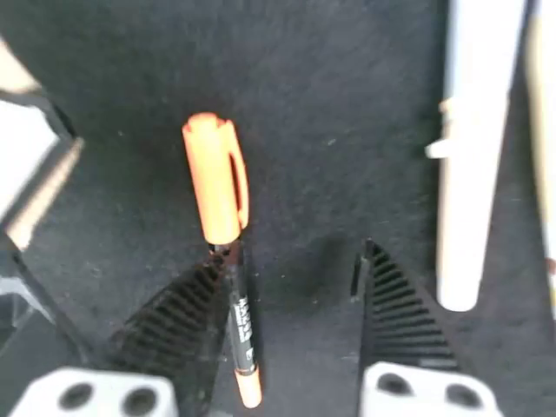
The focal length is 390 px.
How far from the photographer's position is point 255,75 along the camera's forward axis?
0.11 m

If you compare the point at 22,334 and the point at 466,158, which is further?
the point at 22,334

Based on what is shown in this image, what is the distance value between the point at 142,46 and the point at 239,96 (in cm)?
3.0

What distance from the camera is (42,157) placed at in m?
0.13

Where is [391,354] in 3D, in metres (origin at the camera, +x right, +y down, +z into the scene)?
(0.026, 0.032, 0.086)

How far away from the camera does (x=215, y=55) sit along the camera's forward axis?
112 mm

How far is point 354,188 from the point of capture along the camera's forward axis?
0.13 m

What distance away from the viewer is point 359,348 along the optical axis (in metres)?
0.17

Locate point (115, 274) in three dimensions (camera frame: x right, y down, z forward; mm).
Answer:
(-63, 28, 158)

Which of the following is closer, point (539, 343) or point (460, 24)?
point (460, 24)

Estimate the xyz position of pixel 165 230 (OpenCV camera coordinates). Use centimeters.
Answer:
(-3.9, 1.0, 14.5)

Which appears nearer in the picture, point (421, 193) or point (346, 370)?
point (421, 193)

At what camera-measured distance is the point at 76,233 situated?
148mm

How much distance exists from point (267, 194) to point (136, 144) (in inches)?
1.79

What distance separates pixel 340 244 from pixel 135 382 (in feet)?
0.29

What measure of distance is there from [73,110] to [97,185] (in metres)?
0.03

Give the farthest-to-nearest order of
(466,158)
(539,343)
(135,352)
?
(539,343), (466,158), (135,352)

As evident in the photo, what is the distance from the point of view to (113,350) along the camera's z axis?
86 mm

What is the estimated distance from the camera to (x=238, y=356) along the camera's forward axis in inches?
6.58

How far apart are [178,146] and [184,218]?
28 millimetres

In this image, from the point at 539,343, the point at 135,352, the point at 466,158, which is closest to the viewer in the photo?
the point at 135,352

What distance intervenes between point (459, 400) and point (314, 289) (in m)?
0.09

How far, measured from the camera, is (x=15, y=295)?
0.17 m
